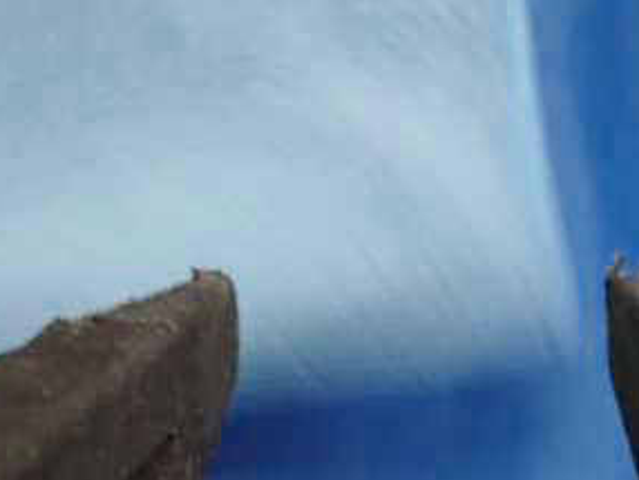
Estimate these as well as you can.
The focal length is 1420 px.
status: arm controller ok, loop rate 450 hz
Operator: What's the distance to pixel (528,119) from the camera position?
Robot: ~22.7 centimeters
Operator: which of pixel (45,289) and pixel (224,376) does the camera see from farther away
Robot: Pixel (45,289)
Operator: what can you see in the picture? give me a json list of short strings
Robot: ["light blue cloth-like sheet", "deep blue background", "two dark brown gripper fingers"]
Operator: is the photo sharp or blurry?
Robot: pretty blurry
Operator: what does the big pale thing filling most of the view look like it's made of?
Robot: some kind of fabric
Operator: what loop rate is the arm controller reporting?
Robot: 450 hz
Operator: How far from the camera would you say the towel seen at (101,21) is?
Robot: ~23.2 centimeters
